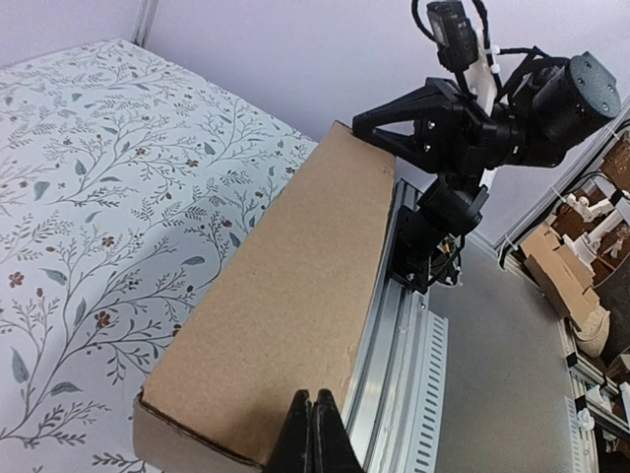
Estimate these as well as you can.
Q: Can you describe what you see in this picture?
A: A brown cardboard box lies at the edge of a white surface with a leafy floral pattern, with a black robot arm and gripper beside it and another cardboard box in the background.
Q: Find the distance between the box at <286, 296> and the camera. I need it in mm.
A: around 131 mm
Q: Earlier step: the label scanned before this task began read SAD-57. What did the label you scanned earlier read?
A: The label read SAD-57.
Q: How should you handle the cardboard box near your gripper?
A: Grip it gently to avoid crushing it
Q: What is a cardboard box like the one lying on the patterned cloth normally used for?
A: Packing and storing things
